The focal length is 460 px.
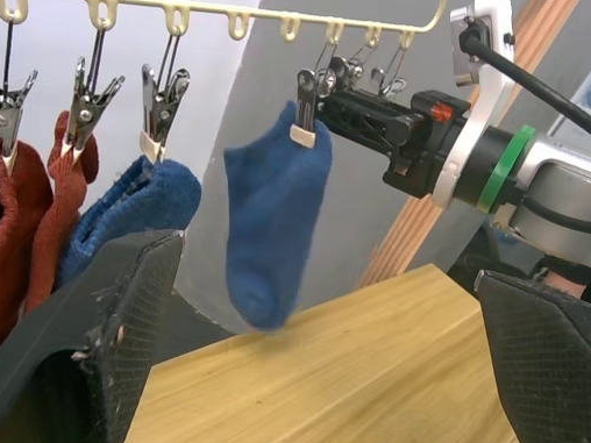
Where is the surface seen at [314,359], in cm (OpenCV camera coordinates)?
(1.8, 14.0, 46.2)

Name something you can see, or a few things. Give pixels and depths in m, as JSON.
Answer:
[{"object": "small metal clips", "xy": [306, 99], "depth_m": 0.298}]

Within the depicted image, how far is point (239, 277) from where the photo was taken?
411 millimetres

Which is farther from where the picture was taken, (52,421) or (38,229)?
(38,229)

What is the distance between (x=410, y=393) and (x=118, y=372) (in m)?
0.43

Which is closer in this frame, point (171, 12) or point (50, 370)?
point (50, 370)

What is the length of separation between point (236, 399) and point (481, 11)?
0.34 m

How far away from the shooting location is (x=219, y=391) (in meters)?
0.40

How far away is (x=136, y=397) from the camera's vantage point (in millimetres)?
78

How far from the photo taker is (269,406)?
39.7 cm

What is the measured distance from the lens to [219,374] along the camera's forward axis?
415 millimetres

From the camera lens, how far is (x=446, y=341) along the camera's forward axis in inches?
20.87

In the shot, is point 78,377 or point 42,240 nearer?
point 78,377

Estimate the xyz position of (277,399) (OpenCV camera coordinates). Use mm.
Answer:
(-17, 159, 406)

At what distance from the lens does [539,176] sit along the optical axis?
25.6 cm

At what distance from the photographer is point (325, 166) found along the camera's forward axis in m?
0.33

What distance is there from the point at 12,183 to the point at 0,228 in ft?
0.07

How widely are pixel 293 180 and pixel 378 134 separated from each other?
0.08 meters
